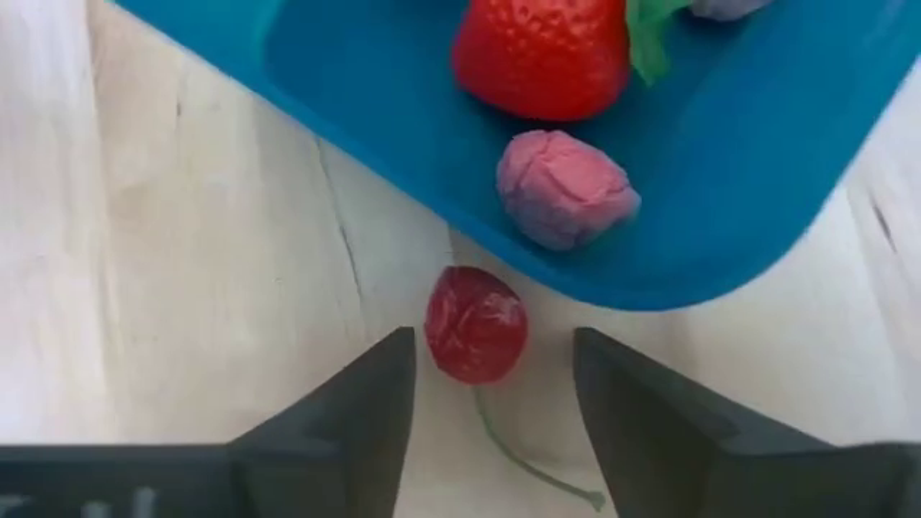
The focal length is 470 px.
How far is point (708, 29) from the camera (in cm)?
10.7
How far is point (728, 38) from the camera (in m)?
0.106
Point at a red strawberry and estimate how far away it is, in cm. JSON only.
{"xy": [541, 49], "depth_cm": 9.1}
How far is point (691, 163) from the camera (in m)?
0.098
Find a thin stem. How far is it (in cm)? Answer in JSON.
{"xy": [593, 497], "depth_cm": 10.9}
